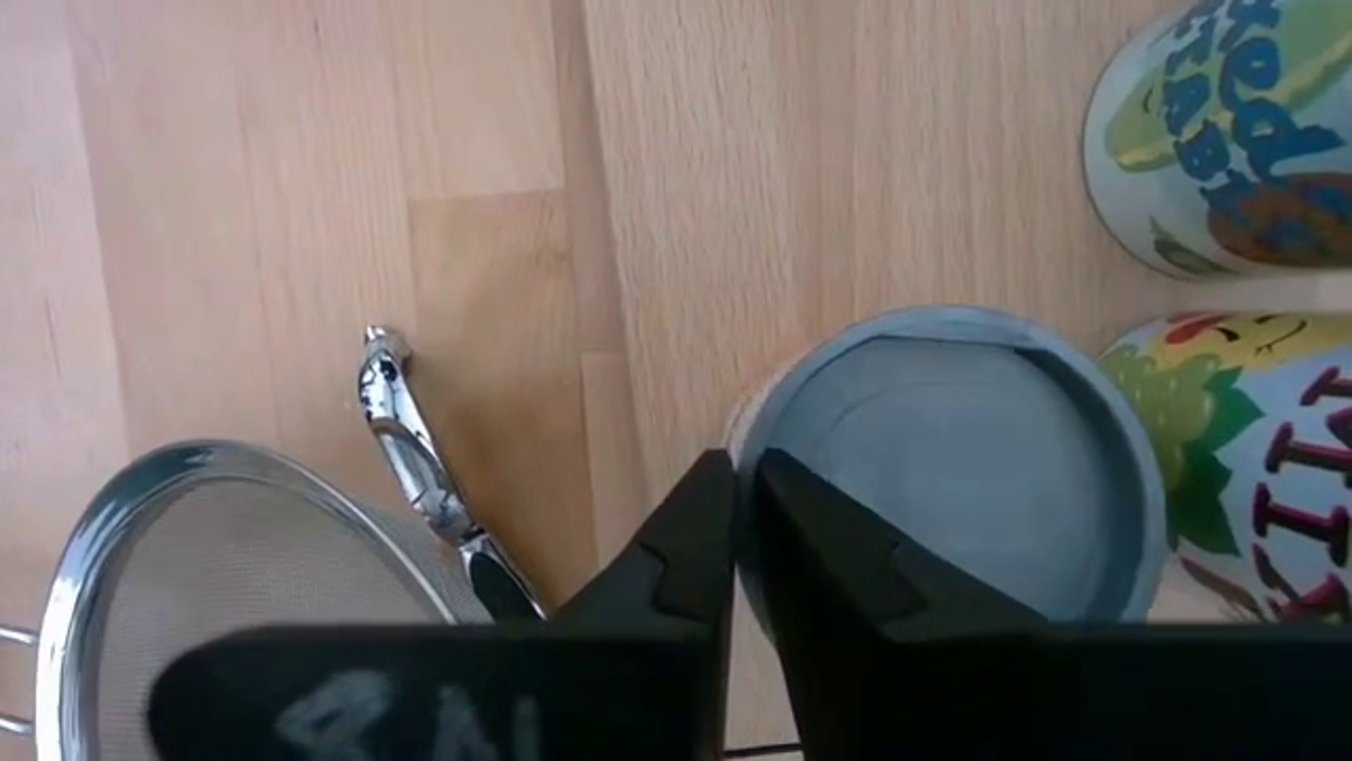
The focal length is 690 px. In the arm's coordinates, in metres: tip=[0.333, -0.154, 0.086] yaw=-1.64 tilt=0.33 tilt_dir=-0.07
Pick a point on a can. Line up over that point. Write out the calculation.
Can: at (1217, 125)
Where the gripper would land: (707, 435)
Error right in the image ≈ 0.084 m
Error up in the image ≈ 0.062 m
Image right, in the arm's axes = (cos(yaw), sin(yaw)) = (cos(-1.64), sin(-1.64)) = (-0.069, -0.998)
Image up, in the arm's axes = (-sin(yaw), cos(yaw)) = (0.998, -0.069)
Move = error right * image right + error up * image up = 0.084 * (-0.069, -0.998) + 0.062 * (0.998, -0.069) = (0.056, -0.088) m
New position = tip + move = (0.333, -0.154) + (0.056, -0.088) = (0.389, -0.242) m
Length of the move = sqrt(0.056^2 + (-0.088)^2) = 0.104 m
Lined up before moving (within 0.02 m)? 0.104 >= 0.02, so no
